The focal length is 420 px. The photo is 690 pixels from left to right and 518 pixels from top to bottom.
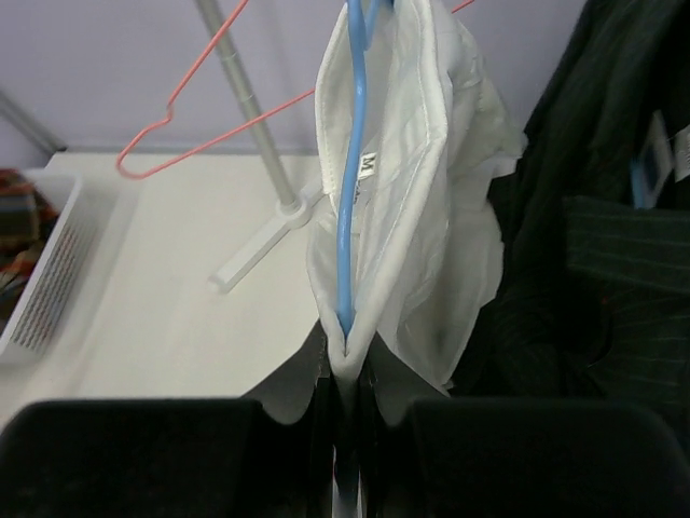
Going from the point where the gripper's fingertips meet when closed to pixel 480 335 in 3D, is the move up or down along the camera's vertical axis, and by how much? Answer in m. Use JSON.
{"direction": "down", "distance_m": 0.077}

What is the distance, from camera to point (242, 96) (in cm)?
49.8

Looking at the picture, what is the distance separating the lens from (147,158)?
0.867m

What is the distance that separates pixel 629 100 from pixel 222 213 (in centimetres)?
64.2

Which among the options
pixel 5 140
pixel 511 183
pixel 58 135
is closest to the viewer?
pixel 511 183

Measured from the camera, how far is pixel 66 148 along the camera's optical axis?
37.32 inches

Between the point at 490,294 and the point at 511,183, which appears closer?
the point at 490,294

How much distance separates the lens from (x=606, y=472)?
30mm

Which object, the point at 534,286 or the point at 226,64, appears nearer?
the point at 226,64

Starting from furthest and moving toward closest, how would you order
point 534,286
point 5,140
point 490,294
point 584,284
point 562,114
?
point 5,140 → point 490,294 → point 534,286 → point 584,284 → point 562,114

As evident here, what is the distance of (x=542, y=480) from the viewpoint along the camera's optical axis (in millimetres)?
30

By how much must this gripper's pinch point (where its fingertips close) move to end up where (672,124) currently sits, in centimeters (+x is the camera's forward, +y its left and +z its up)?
(8.6, -18.4, 9.8)

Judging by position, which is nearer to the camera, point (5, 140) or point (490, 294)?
point (490, 294)

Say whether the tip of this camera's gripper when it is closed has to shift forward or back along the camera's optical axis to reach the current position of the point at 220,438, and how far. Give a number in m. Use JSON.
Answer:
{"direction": "back", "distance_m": 0.114}

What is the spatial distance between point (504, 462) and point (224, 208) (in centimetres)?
77.6

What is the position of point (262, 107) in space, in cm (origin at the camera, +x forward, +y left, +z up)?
(74.2, 15.3, 27.5)

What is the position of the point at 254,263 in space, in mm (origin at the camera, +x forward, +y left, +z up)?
(690, 154, 0)

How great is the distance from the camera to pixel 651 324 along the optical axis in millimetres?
233

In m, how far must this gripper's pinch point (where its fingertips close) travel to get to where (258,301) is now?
0.528

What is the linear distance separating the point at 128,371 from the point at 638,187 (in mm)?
671

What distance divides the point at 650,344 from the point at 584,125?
187 mm

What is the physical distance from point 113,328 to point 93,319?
46 mm

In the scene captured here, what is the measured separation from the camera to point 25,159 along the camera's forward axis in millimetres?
896

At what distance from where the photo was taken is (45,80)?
772 mm

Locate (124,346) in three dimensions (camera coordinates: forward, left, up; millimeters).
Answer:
(656, 352, -130)

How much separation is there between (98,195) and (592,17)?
0.855 metres

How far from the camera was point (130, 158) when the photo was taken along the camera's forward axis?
2.870 feet
